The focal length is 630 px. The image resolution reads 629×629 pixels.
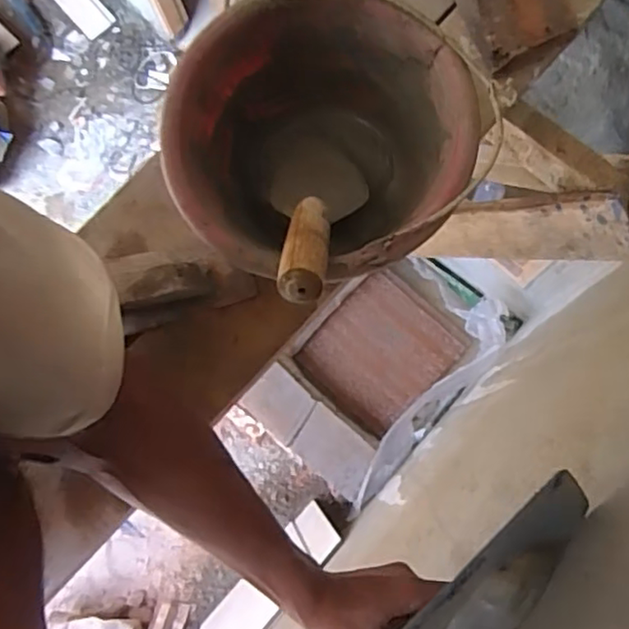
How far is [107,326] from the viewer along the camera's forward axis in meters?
0.406

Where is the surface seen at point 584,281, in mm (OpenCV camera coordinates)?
(775, -94, 1735)

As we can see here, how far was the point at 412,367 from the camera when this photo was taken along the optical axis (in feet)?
8.560

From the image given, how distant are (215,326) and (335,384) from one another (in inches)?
75.86

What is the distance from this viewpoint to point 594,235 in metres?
0.726

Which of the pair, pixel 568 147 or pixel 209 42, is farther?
pixel 568 147

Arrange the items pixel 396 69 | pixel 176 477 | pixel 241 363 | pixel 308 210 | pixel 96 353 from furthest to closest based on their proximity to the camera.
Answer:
1. pixel 241 363
2. pixel 396 69
3. pixel 308 210
4. pixel 176 477
5. pixel 96 353

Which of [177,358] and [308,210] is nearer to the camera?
[308,210]

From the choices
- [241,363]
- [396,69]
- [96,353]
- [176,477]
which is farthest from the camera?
[241,363]

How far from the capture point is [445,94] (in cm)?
52.2

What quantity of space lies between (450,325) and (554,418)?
5.743 ft

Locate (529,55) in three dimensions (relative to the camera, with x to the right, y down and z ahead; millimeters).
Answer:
(230, -273, 646)

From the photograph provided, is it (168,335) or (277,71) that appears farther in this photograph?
(168,335)

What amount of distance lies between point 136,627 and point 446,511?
6.182 ft

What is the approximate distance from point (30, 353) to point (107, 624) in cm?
236.3

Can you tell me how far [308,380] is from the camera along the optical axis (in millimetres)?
2508

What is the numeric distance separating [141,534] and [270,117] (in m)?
2.302

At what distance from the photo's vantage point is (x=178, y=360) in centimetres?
65.2

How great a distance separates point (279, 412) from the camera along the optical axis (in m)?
2.423

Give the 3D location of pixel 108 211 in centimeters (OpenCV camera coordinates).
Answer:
(-21.0, -10.7, 67.6)

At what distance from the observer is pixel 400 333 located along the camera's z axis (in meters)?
2.657

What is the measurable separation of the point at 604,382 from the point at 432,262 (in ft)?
5.875

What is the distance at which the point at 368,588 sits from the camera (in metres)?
0.489
